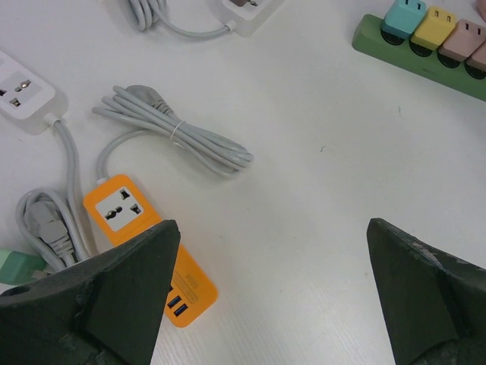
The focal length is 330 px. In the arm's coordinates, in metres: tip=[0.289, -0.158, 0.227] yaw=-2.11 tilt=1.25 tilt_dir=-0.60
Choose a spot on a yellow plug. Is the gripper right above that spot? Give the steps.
Yellow plug: at (436, 26)
Where the gripper would land: (241, 273)
Offset right in the image ≈ 0.244 m
Offset up in the image ≈ 0.310 m
Image right, in the arm's axes = (cos(yaw), sin(yaw)) = (cos(-2.11), sin(-2.11)) = (-0.513, -0.858)
Image up, in the arm's axes = (-sin(yaw), cos(yaw)) = (0.858, -0.513)
Move = offset right * image right + offset up * image up = 0.244 * (-0.513, -0.858) + 0.310 * (0.858, -0.513) = (0.141, -0.368) m
New position = tip + move = (0.289, -0.158) + (0.141, -0.368) = (0.430, -0.526) m
Length of the move = sqrt(0.141^2 + (-0.368)^2) = 0.394 m
Lined up (within 0.02 m)? 0.394 >= 0.02, so no
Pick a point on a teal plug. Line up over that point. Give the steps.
Teal plug: at (7, 266)
Where the gripper would land: (241, 273)
Offset right in the image ≈ -0.199 m
Offset up in the image ≈ 0.000 m
Image right, in the arm's axes = (cos(yaw), sin(yaw)) = (cos(-2.11), sin(-2.11)) = (-0.513, -0.858)
Image up, in the arm's axes = (-sin(yaw), cos(yaw)) = (0.858, -0.513)
Move = offset right * image right + offset up * image up = -0.199 * (-0.513, -0.858) + 0.000 * (0.858, -0.513) = (0.102, 0.171) m
New position = tip + move = (0.289, -0.158) + (0.102, 0.171) = (0.391, 0.013) m
Length of the move = sqrt(0.102^2 + 0.171^2) = 0.199 m
Lined up to begin with (within 0.02 m)? 0.199 >= 0.02, so no
